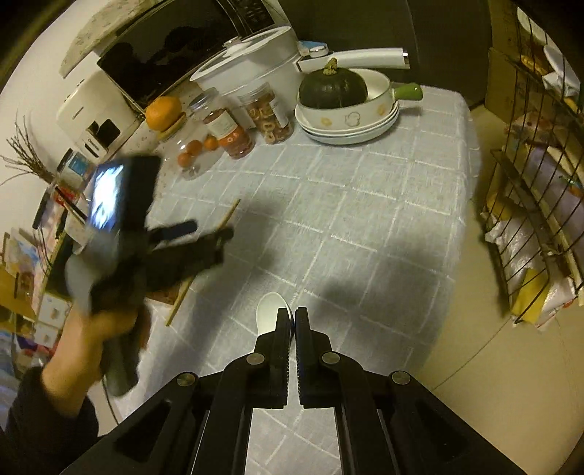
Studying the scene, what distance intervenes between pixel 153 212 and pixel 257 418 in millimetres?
483

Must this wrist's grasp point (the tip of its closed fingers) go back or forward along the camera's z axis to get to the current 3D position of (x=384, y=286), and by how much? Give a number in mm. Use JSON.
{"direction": "forward", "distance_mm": 84}

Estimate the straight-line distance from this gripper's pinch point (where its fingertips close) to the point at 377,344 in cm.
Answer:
11.3

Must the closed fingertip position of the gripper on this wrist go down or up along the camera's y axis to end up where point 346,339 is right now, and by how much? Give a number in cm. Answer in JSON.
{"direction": "down", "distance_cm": 4.5}

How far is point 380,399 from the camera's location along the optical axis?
2.45 inches

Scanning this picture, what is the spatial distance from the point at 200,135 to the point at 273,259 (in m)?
0.34

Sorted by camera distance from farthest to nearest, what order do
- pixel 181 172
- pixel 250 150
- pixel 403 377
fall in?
1. pixel 181 172
2. pixel 250 150
3. pixel 403 377

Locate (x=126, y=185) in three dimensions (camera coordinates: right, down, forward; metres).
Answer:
(-0.107, -0.046, 0.110)

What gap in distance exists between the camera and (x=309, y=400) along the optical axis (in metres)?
0.07

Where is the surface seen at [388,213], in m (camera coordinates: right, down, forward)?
(0.110, -0.049, 0.240)

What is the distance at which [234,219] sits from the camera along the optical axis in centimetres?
33.0

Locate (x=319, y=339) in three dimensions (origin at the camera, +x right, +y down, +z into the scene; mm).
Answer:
(12, 37, 95)

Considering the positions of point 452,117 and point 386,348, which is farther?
point 452,117

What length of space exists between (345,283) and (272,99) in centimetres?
30.4

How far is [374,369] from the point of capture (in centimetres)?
18.5

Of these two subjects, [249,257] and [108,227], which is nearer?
[108,227]

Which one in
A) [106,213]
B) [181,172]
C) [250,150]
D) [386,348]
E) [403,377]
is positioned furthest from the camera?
[181,172]

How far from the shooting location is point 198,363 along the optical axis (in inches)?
10.19

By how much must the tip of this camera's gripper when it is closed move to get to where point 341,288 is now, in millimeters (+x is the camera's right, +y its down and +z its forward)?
(50, -3, 101)

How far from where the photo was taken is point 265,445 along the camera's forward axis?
18.5 centimetres

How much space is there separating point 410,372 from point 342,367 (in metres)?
0.15

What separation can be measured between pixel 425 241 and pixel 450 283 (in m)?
0.05

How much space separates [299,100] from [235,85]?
0.13m

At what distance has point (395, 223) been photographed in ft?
0.76

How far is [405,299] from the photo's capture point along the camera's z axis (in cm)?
20.0

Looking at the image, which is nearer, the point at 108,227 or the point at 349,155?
the point at 108,227

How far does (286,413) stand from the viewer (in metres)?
0.20
